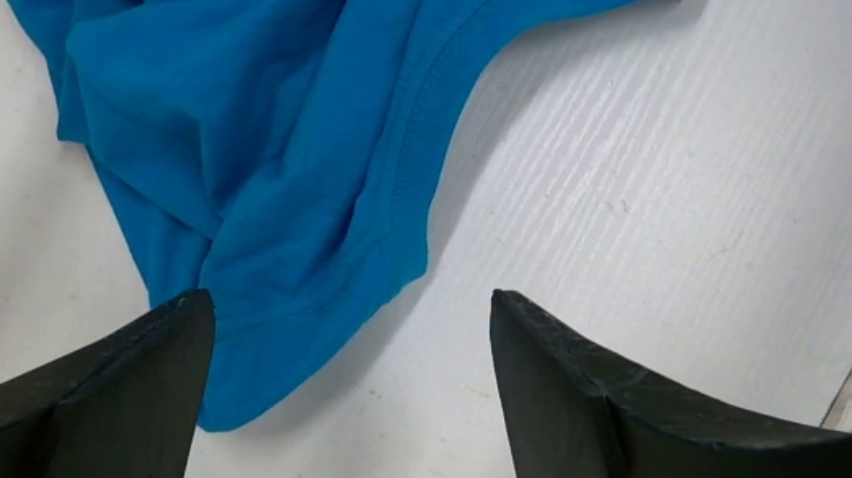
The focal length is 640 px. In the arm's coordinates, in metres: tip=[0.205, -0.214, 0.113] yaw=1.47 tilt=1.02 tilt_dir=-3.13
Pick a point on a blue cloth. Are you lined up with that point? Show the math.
Blue cloth: pixel (266, 17)
Going straight down, the gripper lands at: (406, 306)
Gap right in the image ≈ -0.038 m
Gap up in the image ≈ 0.097 m
Image right, in the arm's axes = (cos(yaw), sin(yaw)) = (cos(1.47), sin(1.47)) = (0.101, 0.995)
Image up, in the arm's axes = (-sin(yaw), cos(yaw)) = (-0.995, 0.101)
Move = gap right × image right + gap up × image up = -0.038 × (0.101, 0.995) + 0.097 × (-0.995, 0.101) = (-0.100, -0.028) m
Target = tip + move = (0.205, -0.214) + (-0.100, -0.028) = (0.105, -0.242) m
Length of the move = √((-0.100)² + (-0.028)²) = 0.104 m
Lined up (within 0.02 m)? 0.104 ≥ 0.02, so no
